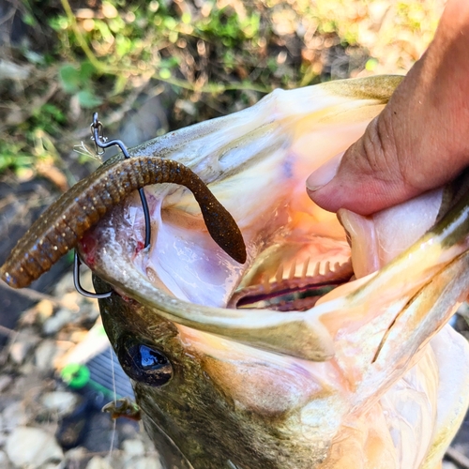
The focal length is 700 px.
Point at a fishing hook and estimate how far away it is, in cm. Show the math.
Position in the image: (146, 212)
Edges: (96, 113), (98, 298)
Size in the image = √((98 - 96)² + (298 - 113)²) = 185 px
Physical size ≈ 5.1 cm
Depth = focal length × physical size / size in the image = 700 × 5.1 / 185 = 19.3 cm
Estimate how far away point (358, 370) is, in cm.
17.8
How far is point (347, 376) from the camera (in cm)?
18.0
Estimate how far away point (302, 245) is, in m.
0.24
